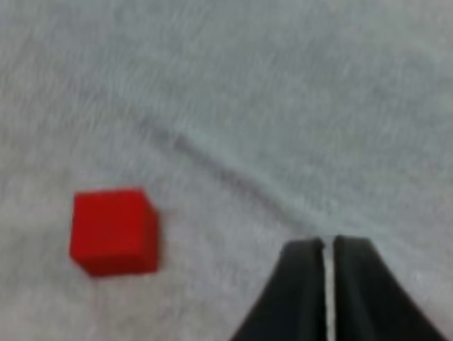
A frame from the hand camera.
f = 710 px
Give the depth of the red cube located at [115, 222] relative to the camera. The depth is 38.7 centimeters.
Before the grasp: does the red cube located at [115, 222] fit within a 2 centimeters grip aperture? nope
